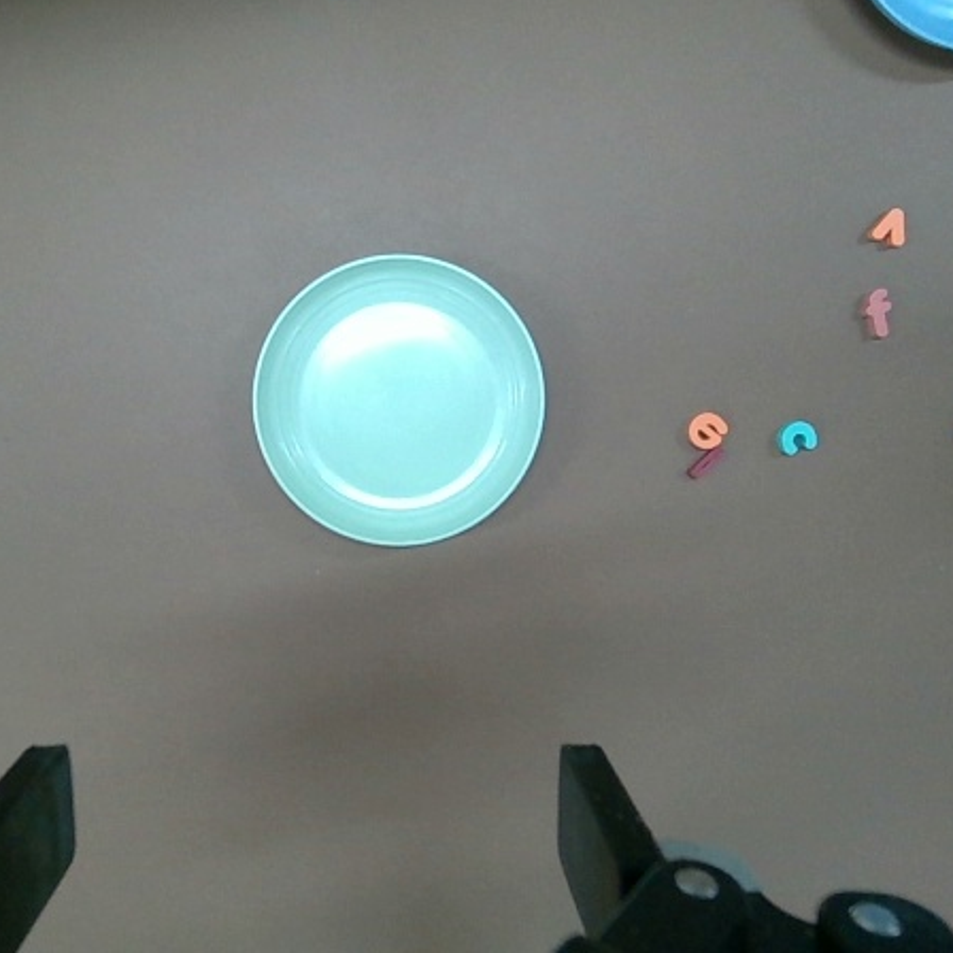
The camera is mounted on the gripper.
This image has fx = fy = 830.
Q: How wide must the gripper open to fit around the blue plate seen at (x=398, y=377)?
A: 7.8 inches
